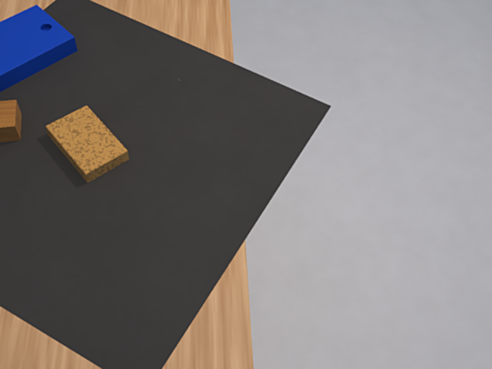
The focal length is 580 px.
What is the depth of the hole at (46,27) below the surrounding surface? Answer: approximately 0.7 centimetres
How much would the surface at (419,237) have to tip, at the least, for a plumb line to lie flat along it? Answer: approximately 90°
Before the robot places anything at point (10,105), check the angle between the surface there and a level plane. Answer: approximately 0°
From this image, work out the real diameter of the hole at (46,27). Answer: approximately 1.3 centimetres
